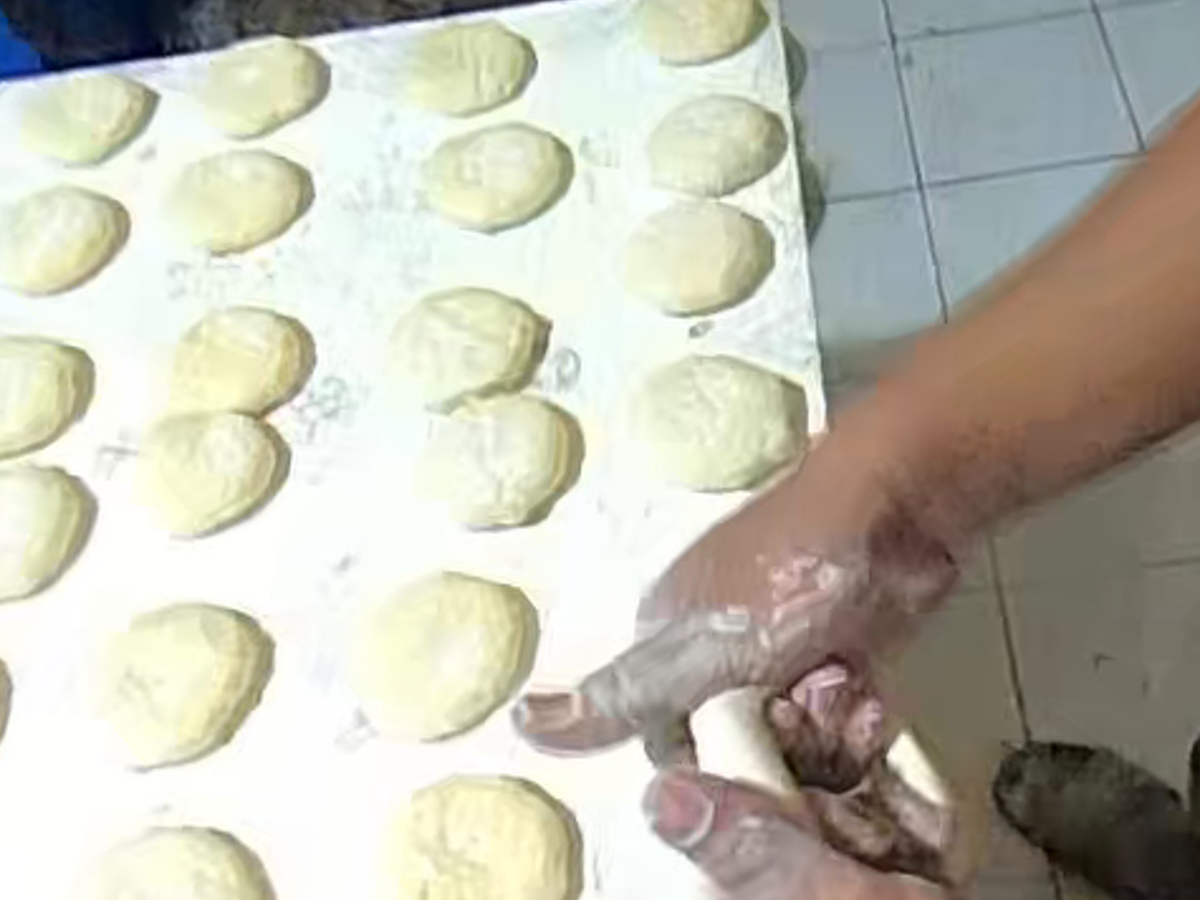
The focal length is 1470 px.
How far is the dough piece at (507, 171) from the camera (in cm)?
78.9
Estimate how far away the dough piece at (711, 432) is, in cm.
67.5
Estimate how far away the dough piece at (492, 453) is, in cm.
68.8
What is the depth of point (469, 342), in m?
0.70
